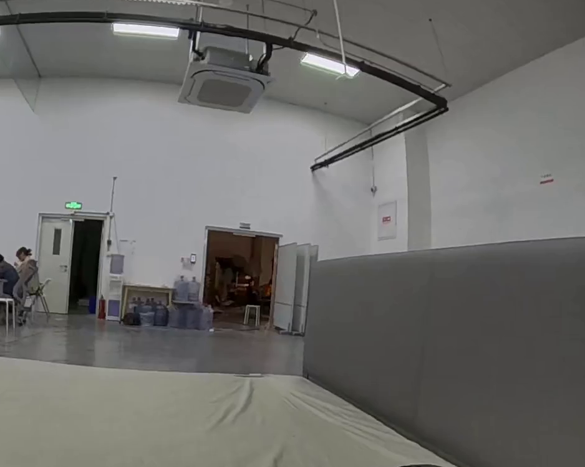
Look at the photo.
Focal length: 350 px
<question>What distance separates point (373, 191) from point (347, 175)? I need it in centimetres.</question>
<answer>My estimate is 69.7 cm.</answer>
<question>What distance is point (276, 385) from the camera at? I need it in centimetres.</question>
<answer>129.7 cm, roughly.</answer>
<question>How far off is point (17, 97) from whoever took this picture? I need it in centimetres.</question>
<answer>Roughly 590.2 cm.</answer>
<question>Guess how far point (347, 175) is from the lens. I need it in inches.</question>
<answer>Somewhere near 331.4 in.</answer>
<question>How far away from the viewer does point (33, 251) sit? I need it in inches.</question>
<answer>Point (33, 251) sits about 230.3 in away.</answer>
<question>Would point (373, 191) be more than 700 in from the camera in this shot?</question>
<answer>No.</answer>
